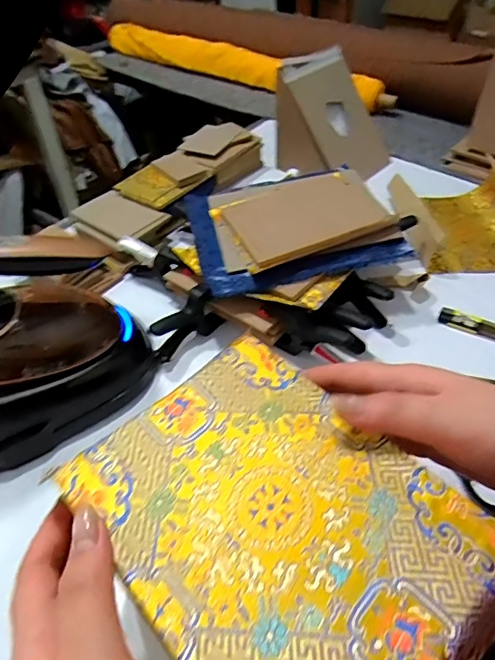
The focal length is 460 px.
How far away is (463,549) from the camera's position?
21.3 cm

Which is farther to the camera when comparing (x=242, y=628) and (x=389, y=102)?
(x=389, y=102)

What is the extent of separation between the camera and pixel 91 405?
0.477m

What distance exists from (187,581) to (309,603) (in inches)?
2.13

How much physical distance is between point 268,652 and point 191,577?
4.4cm

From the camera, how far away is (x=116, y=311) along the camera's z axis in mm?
512

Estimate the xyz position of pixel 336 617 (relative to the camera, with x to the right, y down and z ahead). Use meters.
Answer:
(0.038, 0.121, 0.196)

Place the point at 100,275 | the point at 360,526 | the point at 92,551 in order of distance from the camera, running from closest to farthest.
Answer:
the point at 92,551
the point at 360,526
the point at 100,275

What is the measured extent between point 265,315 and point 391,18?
247.2cm

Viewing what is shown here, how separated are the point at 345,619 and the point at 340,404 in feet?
0.317

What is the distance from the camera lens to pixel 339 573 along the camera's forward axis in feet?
0.682

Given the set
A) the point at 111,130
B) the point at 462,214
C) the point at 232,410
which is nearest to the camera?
the point at 232,410

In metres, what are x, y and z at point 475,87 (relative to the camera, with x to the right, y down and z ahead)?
(0.439, -0.467, 0.894)

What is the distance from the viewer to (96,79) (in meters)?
1.933

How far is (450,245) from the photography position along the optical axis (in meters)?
0.648

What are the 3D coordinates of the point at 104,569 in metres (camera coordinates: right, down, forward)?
(-0.058, 0.097, 0.189)

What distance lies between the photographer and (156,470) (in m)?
0.245

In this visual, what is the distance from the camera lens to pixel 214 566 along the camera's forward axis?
8.35 inches

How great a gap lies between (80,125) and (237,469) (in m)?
1.874

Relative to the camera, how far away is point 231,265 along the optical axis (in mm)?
530

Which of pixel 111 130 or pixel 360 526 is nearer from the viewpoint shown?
pixel 360 526

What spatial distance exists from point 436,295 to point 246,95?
0.733m

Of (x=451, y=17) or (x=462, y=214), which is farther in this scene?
(x=451, y=17)
